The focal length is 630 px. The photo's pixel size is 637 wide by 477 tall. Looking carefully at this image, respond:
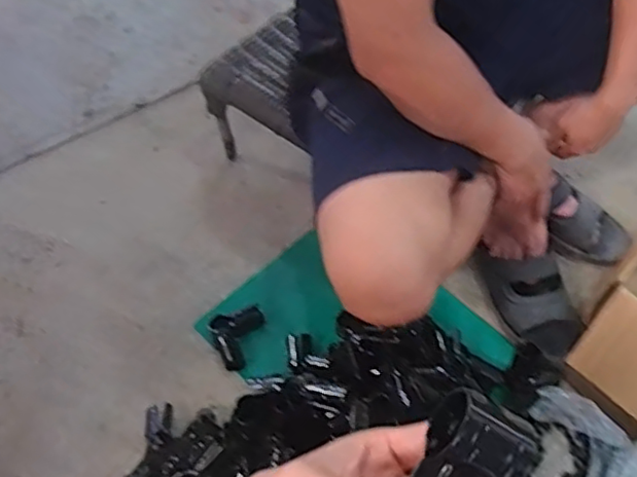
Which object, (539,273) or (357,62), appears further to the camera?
(539,273)

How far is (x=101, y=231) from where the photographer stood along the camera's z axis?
3.439 ft

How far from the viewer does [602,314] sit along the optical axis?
0.84 metres

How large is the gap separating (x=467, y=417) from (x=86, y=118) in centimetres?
109.6

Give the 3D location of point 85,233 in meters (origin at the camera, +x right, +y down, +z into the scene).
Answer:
(-0.379, -0.008, 1.040)

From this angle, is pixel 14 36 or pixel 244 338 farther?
pixel 14 36

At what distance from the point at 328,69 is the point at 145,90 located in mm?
565

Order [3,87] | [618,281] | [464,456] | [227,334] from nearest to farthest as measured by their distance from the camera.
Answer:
[464,456] < [618,281] < [227,334] < [3,87]

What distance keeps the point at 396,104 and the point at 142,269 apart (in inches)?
20.47

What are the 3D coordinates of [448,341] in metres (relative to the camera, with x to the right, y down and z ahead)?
(0.178, 0.141, 0.872)

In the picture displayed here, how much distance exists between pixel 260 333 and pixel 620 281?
0.51 metres

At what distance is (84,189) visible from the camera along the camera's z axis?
108.8 centimetres

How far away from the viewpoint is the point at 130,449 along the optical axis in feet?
2.85

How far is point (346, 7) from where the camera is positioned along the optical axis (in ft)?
2.04

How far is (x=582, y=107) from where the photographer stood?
0.90 metres

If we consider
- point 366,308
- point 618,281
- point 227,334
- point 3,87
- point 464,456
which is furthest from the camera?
point 3,87

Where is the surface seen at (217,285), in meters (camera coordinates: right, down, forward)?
(-0.156, 0.072, 0.987)

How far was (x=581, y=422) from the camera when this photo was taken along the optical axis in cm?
83.0

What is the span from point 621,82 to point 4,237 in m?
0.95

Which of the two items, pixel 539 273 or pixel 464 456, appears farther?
pixel 539 273

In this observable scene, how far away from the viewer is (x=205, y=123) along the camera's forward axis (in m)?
1.17

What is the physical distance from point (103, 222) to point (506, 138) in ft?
2.17

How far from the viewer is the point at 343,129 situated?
29.46 inches
